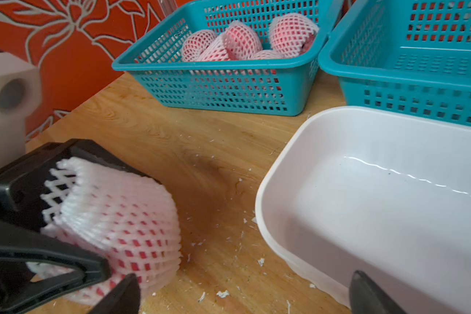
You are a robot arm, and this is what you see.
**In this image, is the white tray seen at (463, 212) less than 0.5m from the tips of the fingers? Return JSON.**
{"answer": true}

